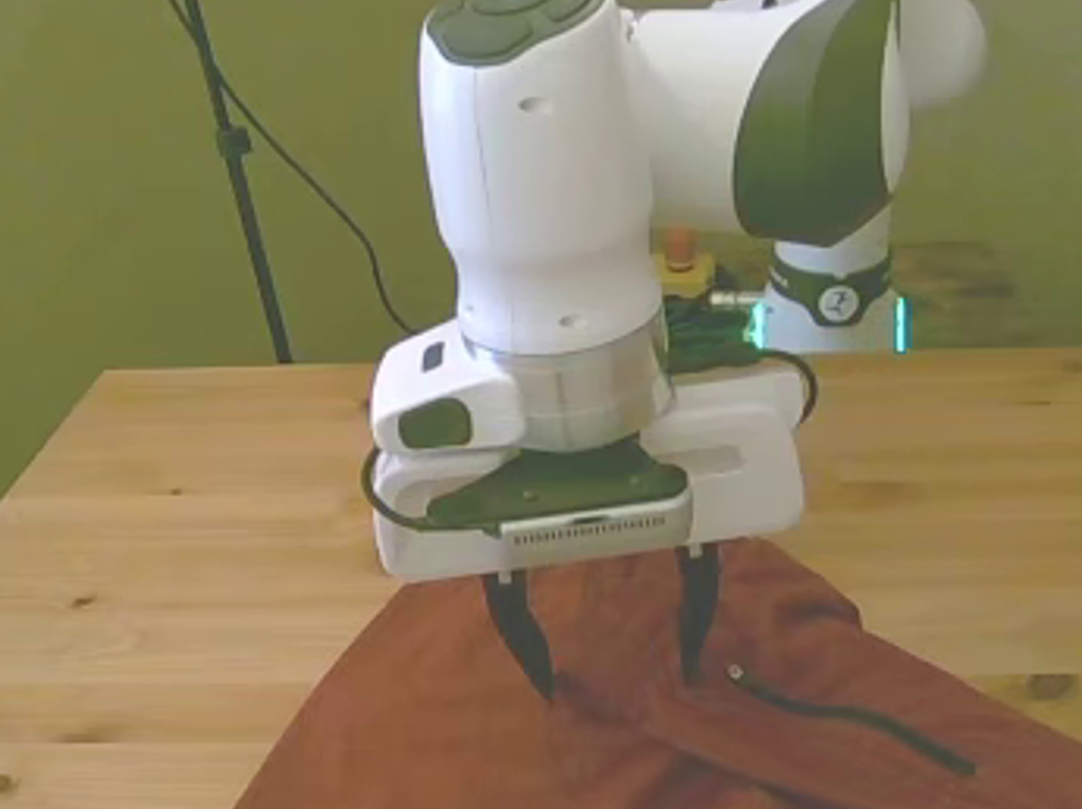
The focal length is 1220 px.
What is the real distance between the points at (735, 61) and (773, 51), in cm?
1.6
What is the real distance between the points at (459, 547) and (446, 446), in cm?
6.7
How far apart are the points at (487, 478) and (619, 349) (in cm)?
9.9
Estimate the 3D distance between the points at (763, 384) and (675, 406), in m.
0.043
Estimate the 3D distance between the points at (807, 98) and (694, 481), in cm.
17.7
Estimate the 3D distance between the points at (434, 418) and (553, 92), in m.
0.149
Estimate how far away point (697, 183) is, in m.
0.514
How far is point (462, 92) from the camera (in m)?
0.441
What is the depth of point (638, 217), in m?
0.480
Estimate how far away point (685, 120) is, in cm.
50.3
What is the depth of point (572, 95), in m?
0.439
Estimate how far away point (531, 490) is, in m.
0.556
